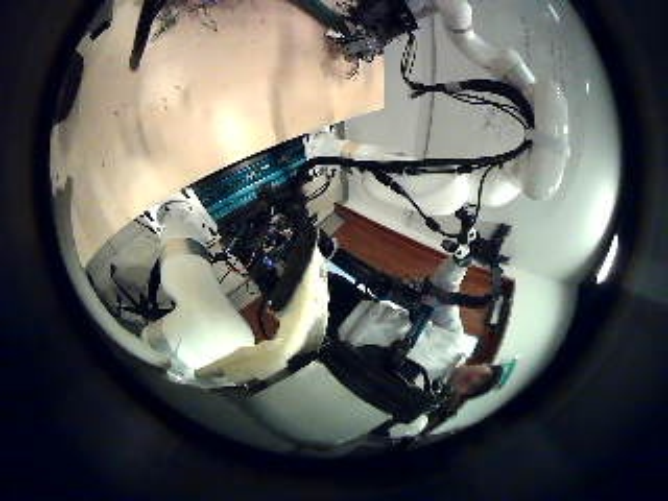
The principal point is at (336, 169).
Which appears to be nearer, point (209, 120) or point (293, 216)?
point (209, 120)

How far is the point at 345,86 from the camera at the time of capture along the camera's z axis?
0.484m

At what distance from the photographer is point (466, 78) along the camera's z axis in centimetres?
68.1

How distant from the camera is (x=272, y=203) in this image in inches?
15.58

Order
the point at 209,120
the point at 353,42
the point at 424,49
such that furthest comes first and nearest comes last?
the point at 424,49 → the point at 353,42 → the point at 209,120

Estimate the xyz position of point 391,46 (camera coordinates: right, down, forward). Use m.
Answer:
(0.381, -0.850, 0.883)

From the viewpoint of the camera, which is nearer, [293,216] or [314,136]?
[293,216]

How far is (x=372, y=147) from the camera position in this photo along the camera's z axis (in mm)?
405

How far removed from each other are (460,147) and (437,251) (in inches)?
38.54

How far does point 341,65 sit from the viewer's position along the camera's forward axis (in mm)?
443

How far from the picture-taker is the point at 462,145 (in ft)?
2.867

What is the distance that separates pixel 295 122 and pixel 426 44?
1016 millimetres

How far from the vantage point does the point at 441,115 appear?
2.939 ft

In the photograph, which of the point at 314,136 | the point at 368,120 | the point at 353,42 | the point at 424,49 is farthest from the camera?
the point at 368,120

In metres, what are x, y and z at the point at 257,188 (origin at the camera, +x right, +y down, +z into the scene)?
(-0.215, 0.053, 0.403)

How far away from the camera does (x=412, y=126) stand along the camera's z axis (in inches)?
42.04

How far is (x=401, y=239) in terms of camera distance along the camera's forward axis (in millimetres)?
1427

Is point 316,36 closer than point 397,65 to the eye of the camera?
Yes

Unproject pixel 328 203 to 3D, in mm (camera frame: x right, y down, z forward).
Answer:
(-92, 410, 1880)

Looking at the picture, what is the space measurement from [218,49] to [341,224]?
188.4cm

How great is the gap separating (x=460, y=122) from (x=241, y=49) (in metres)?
1.155

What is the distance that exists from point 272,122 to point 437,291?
753 mm

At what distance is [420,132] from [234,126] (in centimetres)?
113.5
